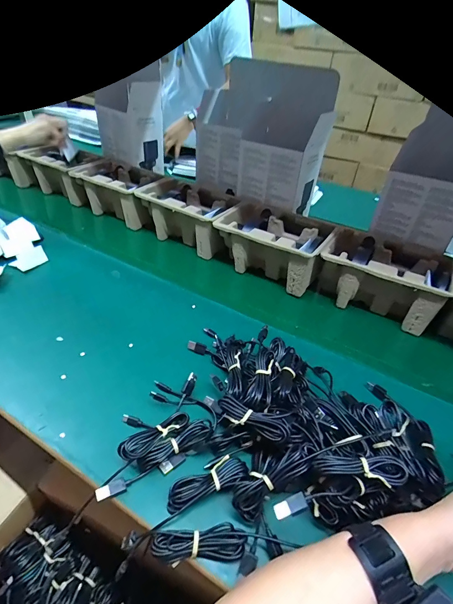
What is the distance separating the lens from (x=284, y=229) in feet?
2.28

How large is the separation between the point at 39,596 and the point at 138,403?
35.9cm

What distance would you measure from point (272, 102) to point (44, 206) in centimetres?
75.5

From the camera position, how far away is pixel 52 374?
1.552 feet

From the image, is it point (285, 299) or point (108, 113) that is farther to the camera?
point (108, 113)

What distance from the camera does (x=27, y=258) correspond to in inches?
26.23

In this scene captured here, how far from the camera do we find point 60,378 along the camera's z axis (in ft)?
1.54

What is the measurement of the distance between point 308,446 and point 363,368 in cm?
19.9

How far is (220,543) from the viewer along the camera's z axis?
1.046 feet

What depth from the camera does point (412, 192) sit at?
59.3cm

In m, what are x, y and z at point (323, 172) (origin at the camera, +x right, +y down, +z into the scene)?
(0.630, -0.842, 2.097)

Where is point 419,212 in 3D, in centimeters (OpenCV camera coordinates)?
(36.2, -16.8, 60.6)

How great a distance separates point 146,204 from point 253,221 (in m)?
0.26

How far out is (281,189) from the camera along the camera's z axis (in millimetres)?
715

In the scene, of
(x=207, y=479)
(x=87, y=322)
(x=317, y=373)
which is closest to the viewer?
(x=207, y=479)

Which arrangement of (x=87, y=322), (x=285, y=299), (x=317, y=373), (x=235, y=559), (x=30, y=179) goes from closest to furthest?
(x=235, y=559) → (x=317, y=373) → (x=87, y=322) → (x=285, y=299) → (x=30, y=179)

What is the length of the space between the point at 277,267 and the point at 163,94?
3.402 ft

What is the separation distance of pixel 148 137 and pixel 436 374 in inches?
35.85

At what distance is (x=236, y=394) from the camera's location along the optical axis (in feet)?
1.39

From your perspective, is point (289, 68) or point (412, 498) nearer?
point (412, 498)

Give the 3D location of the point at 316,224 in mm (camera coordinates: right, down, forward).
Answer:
(191, -165, 685)

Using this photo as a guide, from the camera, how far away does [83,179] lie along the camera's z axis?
0.82 metres

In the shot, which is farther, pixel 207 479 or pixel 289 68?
pixel 289 68
